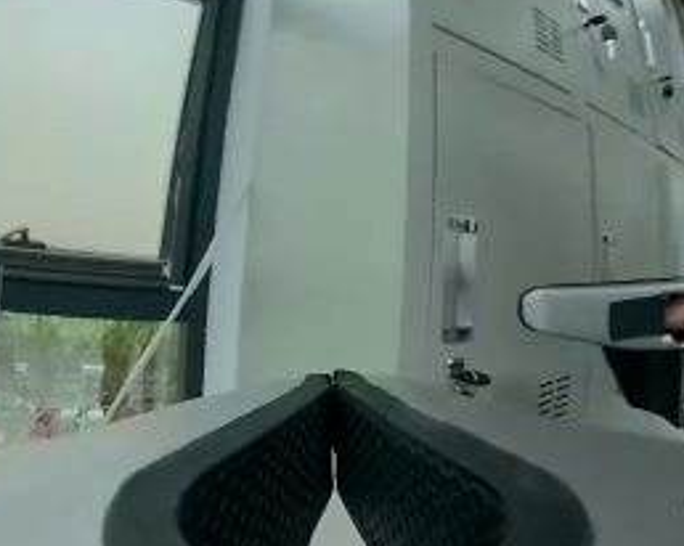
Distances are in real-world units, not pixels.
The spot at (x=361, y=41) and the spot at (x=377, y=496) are 40 centimeters apart.
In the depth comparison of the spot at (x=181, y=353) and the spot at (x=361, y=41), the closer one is the spot at (x=361, y=41).
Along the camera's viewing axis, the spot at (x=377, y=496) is 10 centimeters out.
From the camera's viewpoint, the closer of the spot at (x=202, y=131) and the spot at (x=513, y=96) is the spot at (x=513, y=96).
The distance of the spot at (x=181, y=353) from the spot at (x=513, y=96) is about 84 centimeters.
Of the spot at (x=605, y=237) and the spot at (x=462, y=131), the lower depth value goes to the spot at (x=462, y=131).
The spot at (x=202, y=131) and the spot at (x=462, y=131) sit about 70 centimeters from each other.
